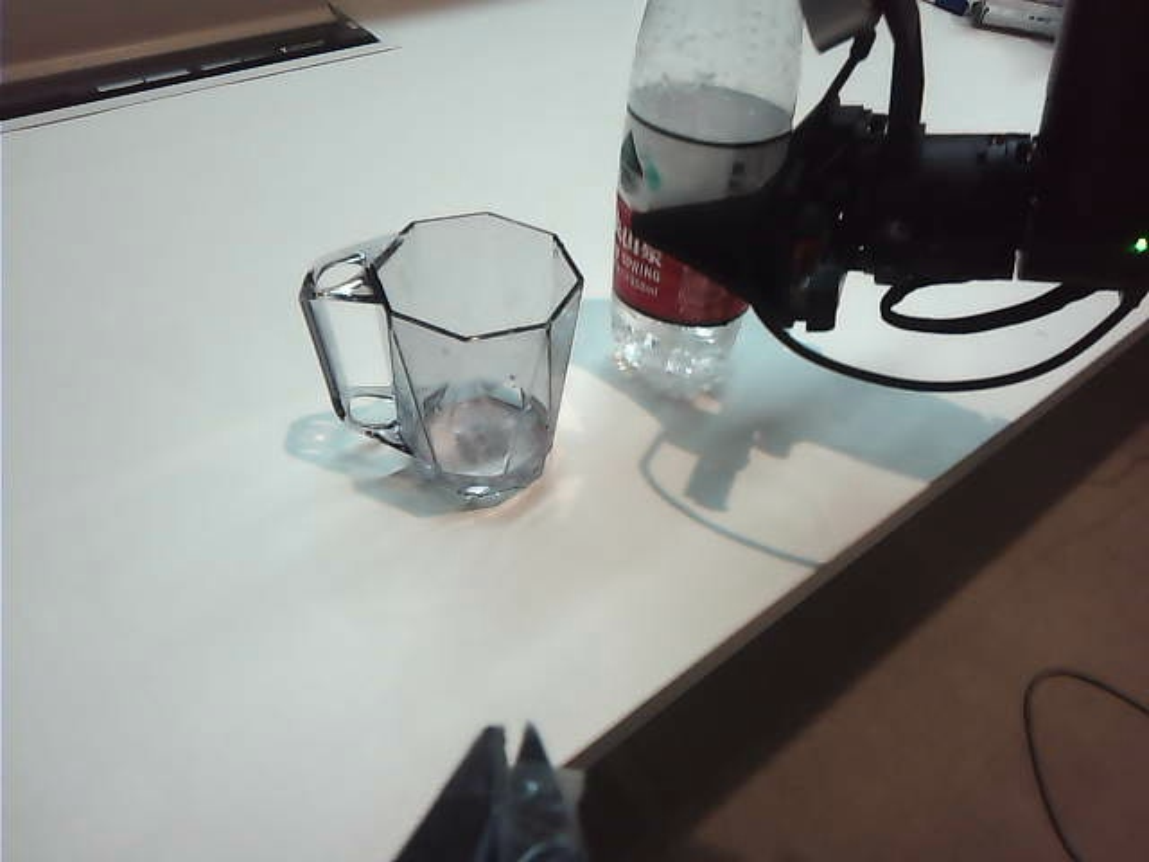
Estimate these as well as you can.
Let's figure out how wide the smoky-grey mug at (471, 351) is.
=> Probably around 10.6 centimetres.
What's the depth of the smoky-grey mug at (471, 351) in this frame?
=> 29.3 centimetres from the camera.
